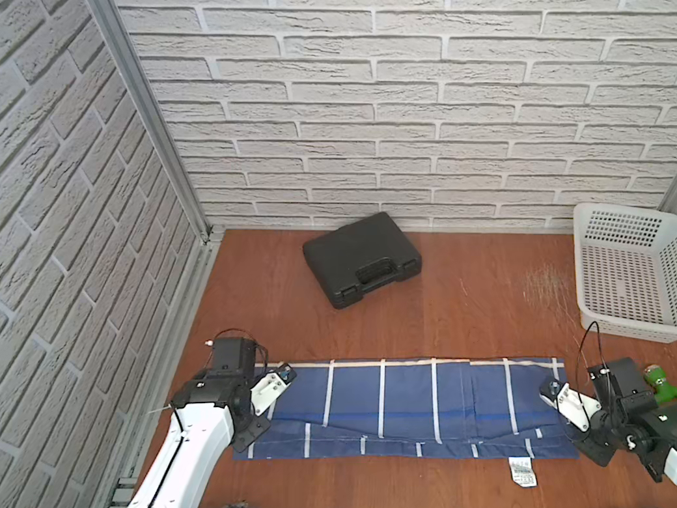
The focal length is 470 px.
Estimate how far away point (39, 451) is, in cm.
71.3
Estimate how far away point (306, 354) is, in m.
1.00
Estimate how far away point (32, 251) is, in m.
0.69
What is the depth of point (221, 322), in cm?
105.7
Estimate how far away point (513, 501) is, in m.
0.82
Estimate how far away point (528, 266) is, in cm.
117.0
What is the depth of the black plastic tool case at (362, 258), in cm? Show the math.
Real span ≈ 24.8 cm
Endpoints: (315, 279), (408, 237)
Span in pixels = √((408 - 315)² + (279 - 237)²) = 102 px
Distance = focal length · real span / span in pixels = 470 · 24.8 / 102 = 114.3 cm
